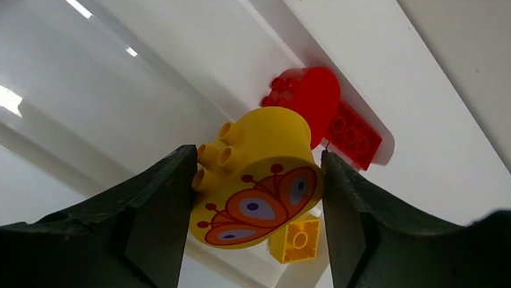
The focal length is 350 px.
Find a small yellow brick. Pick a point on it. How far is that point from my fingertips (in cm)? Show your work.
Where the fingertips would meet: pixel (257, 157), depth ≈ 14.9 cm
Small yellow brick: pixel (295, 241), depth ≈ 26.2 cm
Ahead = object depth − fingertip depth = 26.2 − 14.9 = 11.3 cm
Right of the fingertips ≈ 2.4 cm
Down from the fingertips ≈ 7.6 cm
Distance = √(ahead² + right² + down²) = √(11.3² + 2.4² + 7.6²) = 13.8 cm
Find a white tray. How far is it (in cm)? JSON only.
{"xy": [120, 80], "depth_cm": 20.8}
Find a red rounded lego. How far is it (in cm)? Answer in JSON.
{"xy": [307, 93], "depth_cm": 23.9}
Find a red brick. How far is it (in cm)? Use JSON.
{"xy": [353, 137], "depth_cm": 28.0}
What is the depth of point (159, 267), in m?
0.100
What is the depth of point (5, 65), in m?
0.177
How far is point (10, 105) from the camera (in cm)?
18.0
